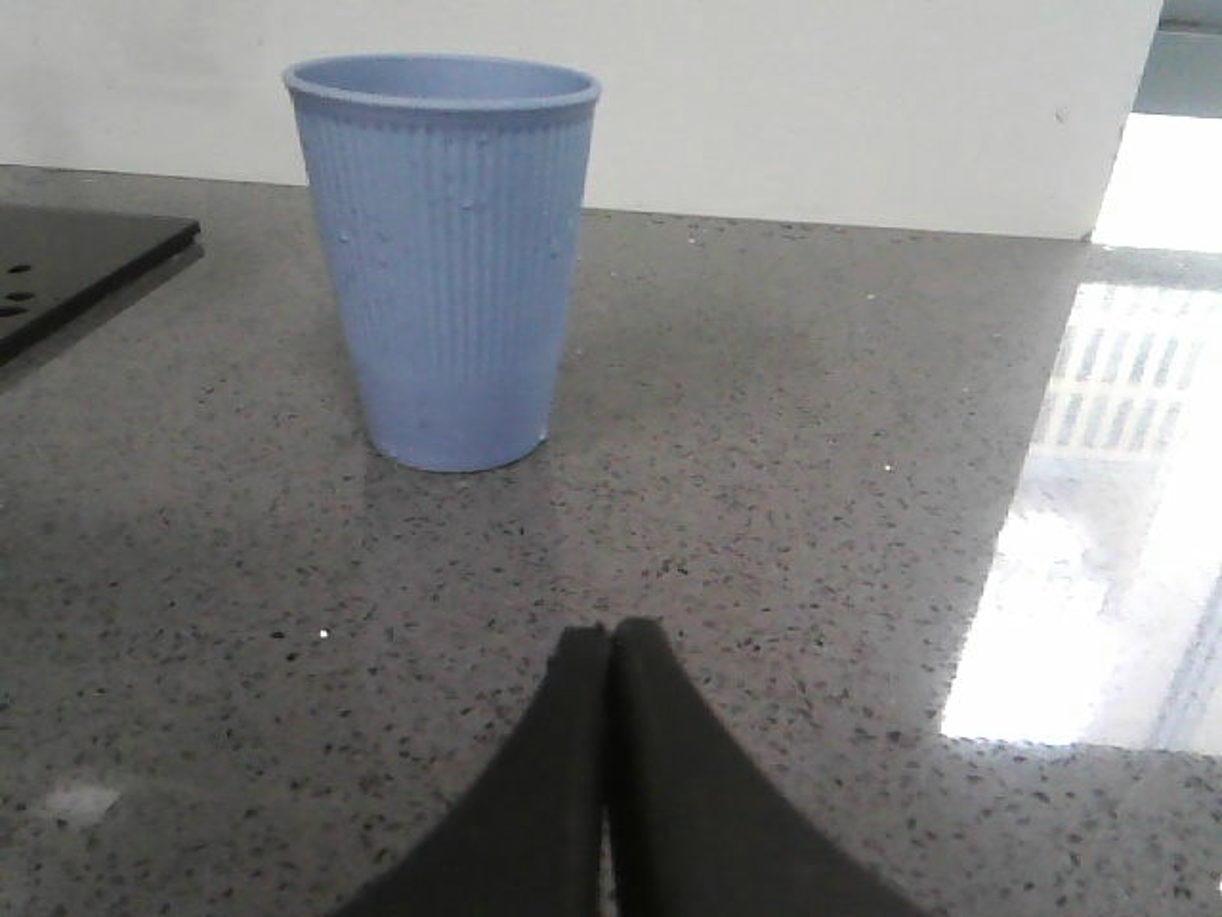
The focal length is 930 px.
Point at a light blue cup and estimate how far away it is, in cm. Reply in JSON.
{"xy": [449, 258], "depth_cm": 23.6}
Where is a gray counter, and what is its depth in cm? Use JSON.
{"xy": [802, 497], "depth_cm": 27.8}
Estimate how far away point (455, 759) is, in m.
0.185
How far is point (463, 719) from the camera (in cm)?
19.5
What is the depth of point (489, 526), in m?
0.255
